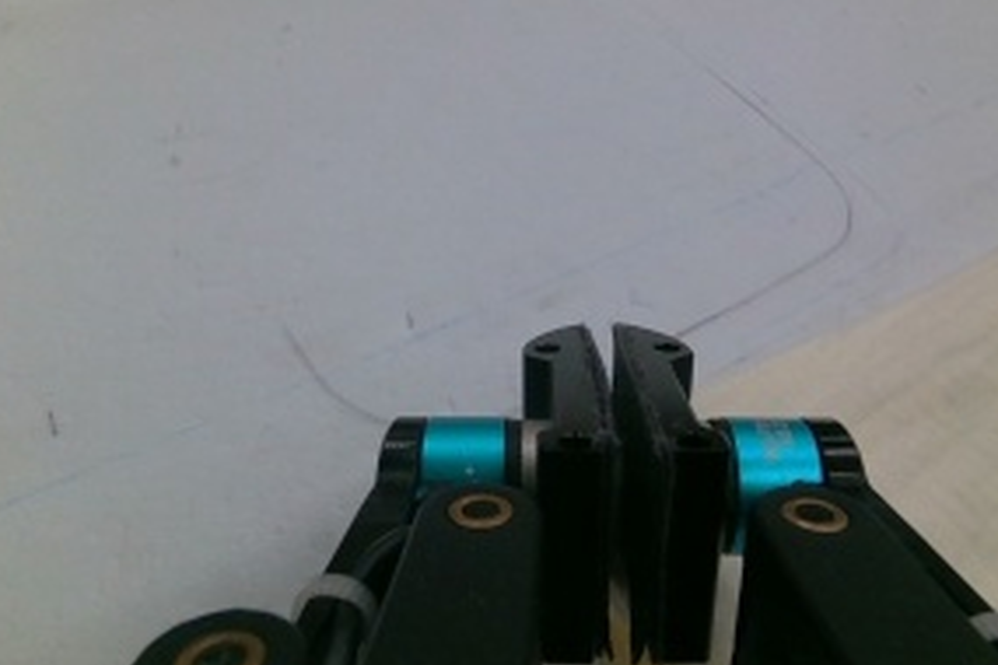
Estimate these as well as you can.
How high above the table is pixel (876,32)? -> About 0.0 cm
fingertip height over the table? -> About 2.7 cm
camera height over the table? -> About 12.0 cm
